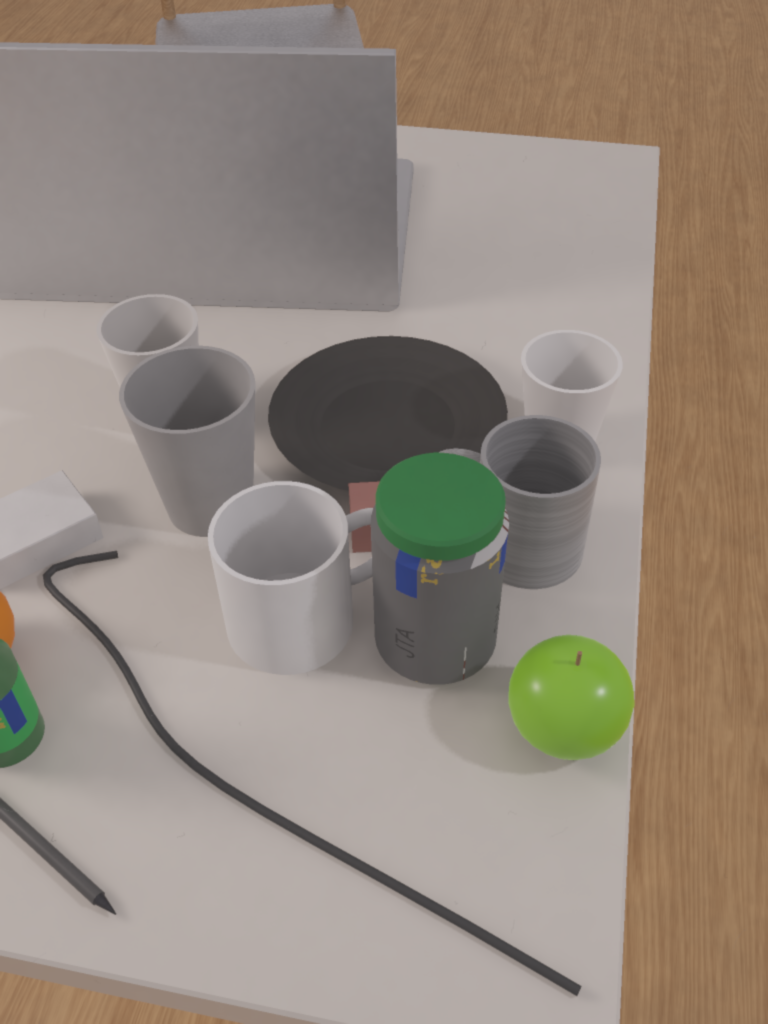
Please compute the straight-line distance between the cup at (198, 454) and the laptop at (202, 175).
Options: 262 mm | 479 mm
262 mm
Please compute the straight-line distance between the mug at (536, 517) and the point at (766, 967).
Options: 1017 mm | 396 mm | 635 mm | 1629 mm
1017 mm
Please compute the straight-line distance between the point at (267, 196) and the point at (199, 399).
Options: 310 mm | 192 mm
192 mm
Please compute the straight-line distance between the point at (96, 895) and the point at (190, 393).
Options: 320 mm | 543 mm | 189 mm | 921 mm
320 mm
Please compute the straight-line distance between the point at (458, 885) and the point at (127, 436).
Options: 413 mm | 233 mm
413 mm
Give me the depth of the point at (96, 895).
Options: 208 mm | 527 mm | 331 mm | 130 mm
527 mm
